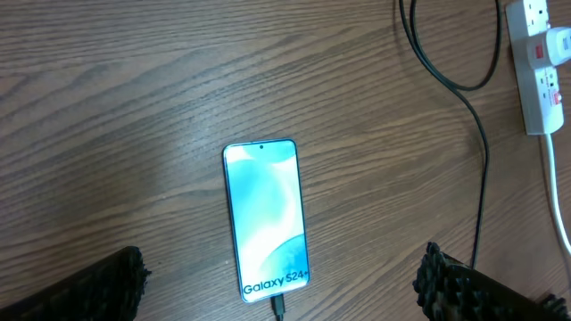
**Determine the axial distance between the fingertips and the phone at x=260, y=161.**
18.6cm more.

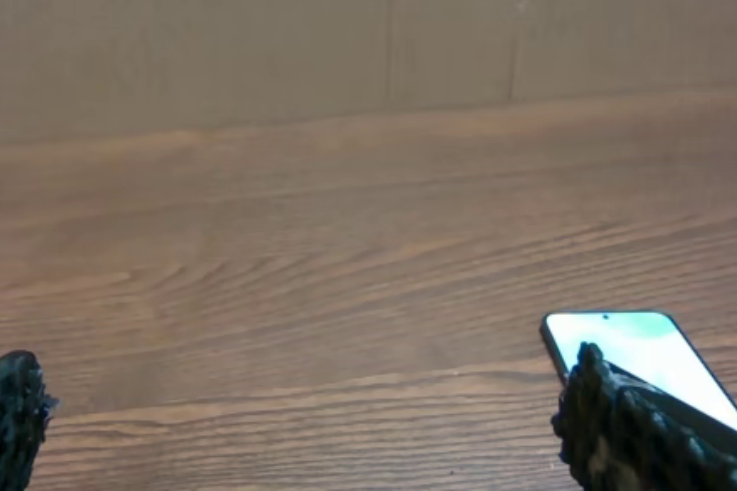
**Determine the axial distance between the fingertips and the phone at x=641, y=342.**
16.7cm more.

